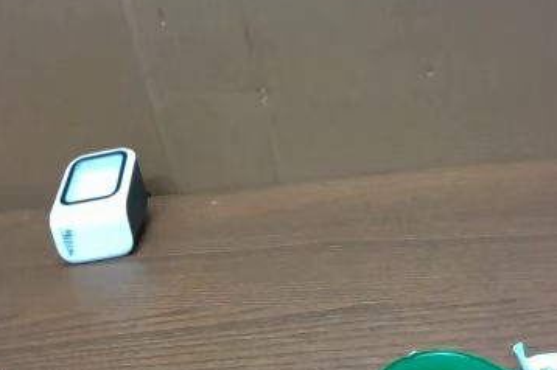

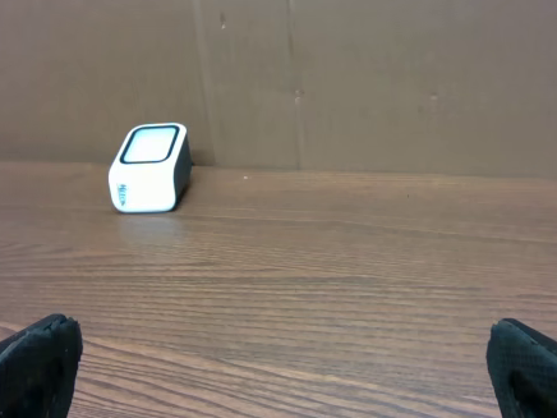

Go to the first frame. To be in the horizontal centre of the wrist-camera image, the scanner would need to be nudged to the right.
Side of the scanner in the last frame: left.
